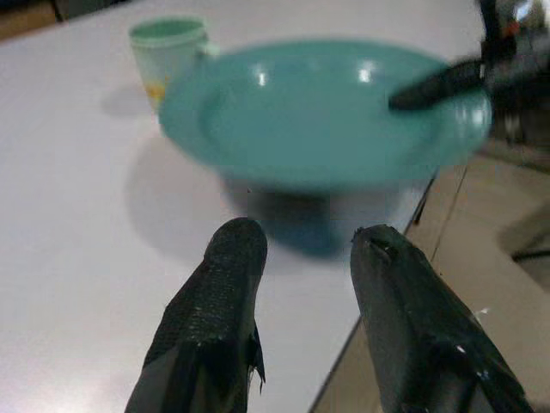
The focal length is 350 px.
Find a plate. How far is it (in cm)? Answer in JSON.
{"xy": [326, 113], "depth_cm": 29.2}
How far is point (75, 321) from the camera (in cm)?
21.0
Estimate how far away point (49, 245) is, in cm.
25.3
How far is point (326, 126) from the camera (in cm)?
28.1
